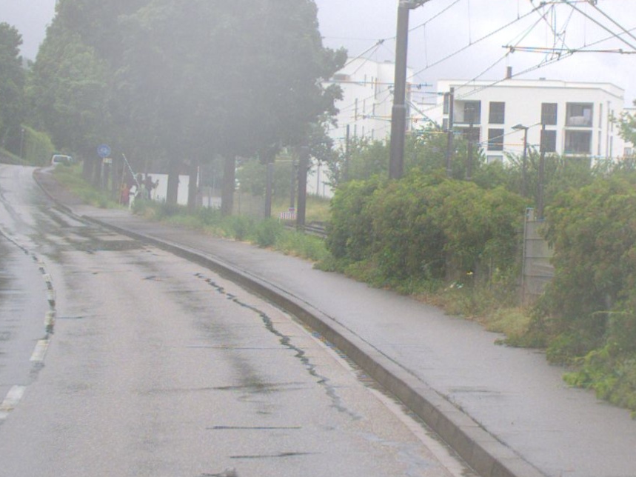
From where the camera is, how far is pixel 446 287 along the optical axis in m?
33.8

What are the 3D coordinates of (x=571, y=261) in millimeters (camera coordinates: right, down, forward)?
(2466, 221, 24714)

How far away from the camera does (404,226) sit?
127 feet

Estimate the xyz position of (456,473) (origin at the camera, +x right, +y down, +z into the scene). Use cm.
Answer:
(78, 131, 1427)

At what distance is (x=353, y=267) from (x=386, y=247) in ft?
5.92

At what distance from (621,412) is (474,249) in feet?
50.8

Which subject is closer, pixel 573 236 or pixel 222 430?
pixel 222 430

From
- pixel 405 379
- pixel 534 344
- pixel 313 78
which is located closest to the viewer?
pixel 405 379

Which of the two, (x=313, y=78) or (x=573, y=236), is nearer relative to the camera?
(x=573, y=236)

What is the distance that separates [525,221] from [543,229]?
41 cm

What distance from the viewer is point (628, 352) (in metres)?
18.6

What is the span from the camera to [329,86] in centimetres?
7588

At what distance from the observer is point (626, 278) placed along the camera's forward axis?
2088 cm

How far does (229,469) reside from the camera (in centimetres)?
1441

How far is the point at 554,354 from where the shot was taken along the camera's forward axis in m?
23.0

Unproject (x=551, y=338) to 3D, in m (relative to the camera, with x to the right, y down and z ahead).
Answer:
(2.22, 0.94, 24.12)

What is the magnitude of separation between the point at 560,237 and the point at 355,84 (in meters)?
47.8

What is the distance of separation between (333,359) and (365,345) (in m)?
0.99

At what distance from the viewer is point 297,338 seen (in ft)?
89.2

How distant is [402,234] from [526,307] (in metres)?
12.6

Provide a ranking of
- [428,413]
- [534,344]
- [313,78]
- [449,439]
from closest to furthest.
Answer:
1. [449,439]
2. [428,413]
3. [534,344]
4. [313,78]

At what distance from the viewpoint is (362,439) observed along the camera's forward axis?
53.8 ft
